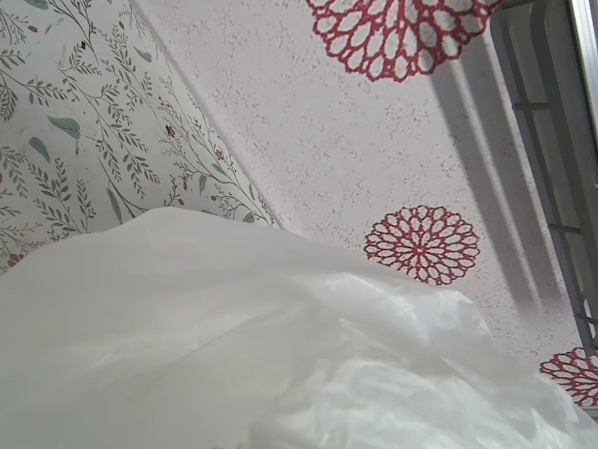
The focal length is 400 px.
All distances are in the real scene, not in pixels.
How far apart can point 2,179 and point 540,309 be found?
30.33 inches

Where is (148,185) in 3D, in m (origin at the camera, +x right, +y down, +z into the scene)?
(-0.164, -0.039, 0.415)

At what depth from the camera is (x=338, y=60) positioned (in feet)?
1.743

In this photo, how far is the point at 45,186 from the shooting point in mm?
310

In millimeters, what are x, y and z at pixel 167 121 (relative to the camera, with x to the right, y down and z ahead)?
(-162, -116, 471)

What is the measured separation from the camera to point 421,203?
0.642 meters

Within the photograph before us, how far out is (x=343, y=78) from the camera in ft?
1.787

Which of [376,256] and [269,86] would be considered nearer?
[269,86]

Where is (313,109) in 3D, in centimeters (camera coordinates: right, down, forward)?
(1.5, -14.8, 57.4)

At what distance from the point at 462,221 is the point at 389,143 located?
16.6cm

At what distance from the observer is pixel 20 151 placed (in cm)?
29.9

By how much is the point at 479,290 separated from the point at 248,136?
45.3 centimetres

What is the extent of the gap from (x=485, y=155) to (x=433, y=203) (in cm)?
9.2

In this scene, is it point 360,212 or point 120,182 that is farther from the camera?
point 360,212

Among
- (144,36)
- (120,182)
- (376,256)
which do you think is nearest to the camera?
(120,182)

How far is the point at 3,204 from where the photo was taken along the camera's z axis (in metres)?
0.275

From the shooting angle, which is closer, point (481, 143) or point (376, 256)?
point (481, 143)

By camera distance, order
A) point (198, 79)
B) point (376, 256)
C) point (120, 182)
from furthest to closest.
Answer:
point (376, 256), point (198, 79), point (120, 182)

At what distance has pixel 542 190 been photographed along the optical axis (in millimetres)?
482

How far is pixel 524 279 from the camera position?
689mm

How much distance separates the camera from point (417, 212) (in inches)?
25.69

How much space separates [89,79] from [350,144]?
1.167 feet

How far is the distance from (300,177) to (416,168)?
0.167 metres
